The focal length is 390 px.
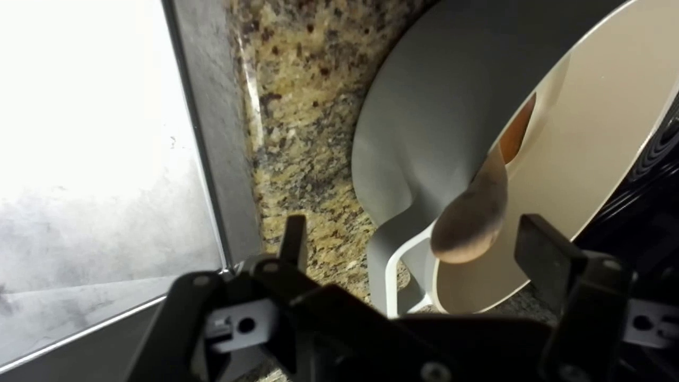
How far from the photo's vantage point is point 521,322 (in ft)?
0.312

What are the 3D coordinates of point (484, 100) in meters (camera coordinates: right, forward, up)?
(0.069, 0.187, 0.044)

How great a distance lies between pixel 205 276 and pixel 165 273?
0.382 m

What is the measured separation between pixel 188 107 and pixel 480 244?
0.909 feet

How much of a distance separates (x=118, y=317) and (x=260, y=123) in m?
0.342

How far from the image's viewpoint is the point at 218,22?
0.674ft

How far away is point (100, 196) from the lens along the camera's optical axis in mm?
357

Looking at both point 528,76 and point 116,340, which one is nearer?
point 528,76

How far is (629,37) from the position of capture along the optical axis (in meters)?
0.277

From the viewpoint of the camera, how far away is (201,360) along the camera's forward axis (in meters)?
0.083

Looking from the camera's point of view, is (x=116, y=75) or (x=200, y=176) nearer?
(x=116, y=75)

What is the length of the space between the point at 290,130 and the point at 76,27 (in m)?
0.177

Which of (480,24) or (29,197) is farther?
(29,197)

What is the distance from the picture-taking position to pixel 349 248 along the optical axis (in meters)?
0.354

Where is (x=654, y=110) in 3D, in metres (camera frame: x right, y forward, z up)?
(0.245, 0.305, 0.064)

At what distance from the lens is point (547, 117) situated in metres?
0.373

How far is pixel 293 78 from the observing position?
0.227m
